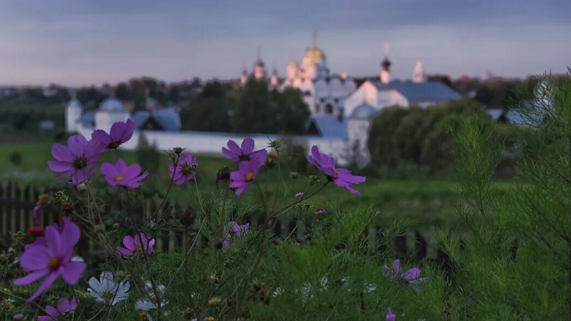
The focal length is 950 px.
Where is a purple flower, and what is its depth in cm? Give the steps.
Position in the image: (52, 258)
Edge pixels: (28, 300), (75, 224)
Apparent size = √((75 − 28)² + (300 − 224)²) = 89 px
Actual size ≈ 7.5 cm
Depth = focal length × actual size / apparent size = 950 × 7.5 / 89 = 80.1 cm
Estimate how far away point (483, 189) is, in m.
0.81
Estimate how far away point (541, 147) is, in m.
0.80
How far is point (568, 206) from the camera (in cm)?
80.1
